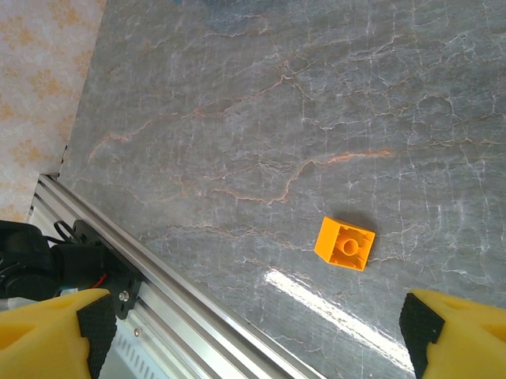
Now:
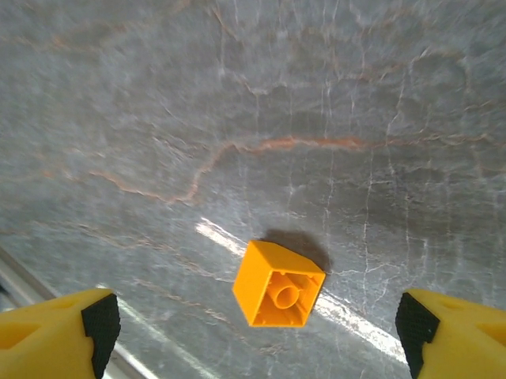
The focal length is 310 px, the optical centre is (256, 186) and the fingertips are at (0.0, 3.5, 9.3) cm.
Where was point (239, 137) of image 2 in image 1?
[315, 156]
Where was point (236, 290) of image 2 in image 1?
[316, 249]
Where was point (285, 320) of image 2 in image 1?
[350, 264]
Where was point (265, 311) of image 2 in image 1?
[336, 255]
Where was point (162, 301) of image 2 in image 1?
[263, 271]
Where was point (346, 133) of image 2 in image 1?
[382, 146]
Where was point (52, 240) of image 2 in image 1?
[185, 238]
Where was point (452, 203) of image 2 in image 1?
[453, 181]
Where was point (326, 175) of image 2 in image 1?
[371, 173]
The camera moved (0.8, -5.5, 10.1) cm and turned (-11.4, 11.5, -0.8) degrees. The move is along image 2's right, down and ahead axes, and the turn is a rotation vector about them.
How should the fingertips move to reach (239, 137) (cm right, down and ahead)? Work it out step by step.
In image 1: (315, 156)
Lens distortion: small
Corrected for the turn = (315, 156) rotated by (11.4, -11.5, 0.8) degrees = (254, 93)
Shift in y = 93 − 137 = -44 px
Pixels from centre = 93 − 186 = -93 px
Depth = (focal length × move down − pixels from centre × move ahead) ÷ shift = (310 × (-5.5) − (-93) × 10.1) ÷ (-44) = (-1705 − (-939.3)) ÷ (-44) = -765.7 ÷ (-44) = 17.4 cm
Right of the camera = (x − centre x) × depth ÷ focal length = (239 − 256) × 17.4 ÷ 310 = -1.0 cm
Down from the camera = (y − centre y) × depth ÷ focal length = (137 − 186) × 17.4 ÷ 310 = -2.8 cm
From the fingertips = (right, down, depth) − fingertips = (-1.0, -2.8, 17.4) − (0.0, 3.5, 9.3) = (-1.0, -6.3, 8.1) cm
Between the fingers? no
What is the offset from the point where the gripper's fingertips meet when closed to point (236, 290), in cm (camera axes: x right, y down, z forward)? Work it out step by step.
In image 1: (316, 249)
Lens distortion: small
Corrected for the turn = (316, 249) rotated by (11.4, -11.5, 0.8) degrees = (252, 186)
Shift in y = 186 − 290 = -104 px
Pixels from centre = 186 − 186 = 0 px
Depth = (focal length × move down − pixels from centre × move ahead) ÷ shift = (310 × (-5.5) − 0 × 10.1) ÷ (-104) = (-1705 − 0) ÷ (-104) = -1705 ÷ (-104) = 16.4 cm
Right of the camera = (x − centre x) × depth ÷ focal length = (236 − 256) × 16.4 ÷ 310 = -1.1 cm
Down from the camera = (y − centre y) × depth ÷ focal length = (290 − 186) × 16.4 ÷ 310 = 5.5 cm
From the fingertips = (right, down, depth) − fingertips = (-1.1, 5.5, 16.4) − (0.0, 3.5, 9.3) = (-1.1, 2.0, 7.1) cm
Between the fingers? no
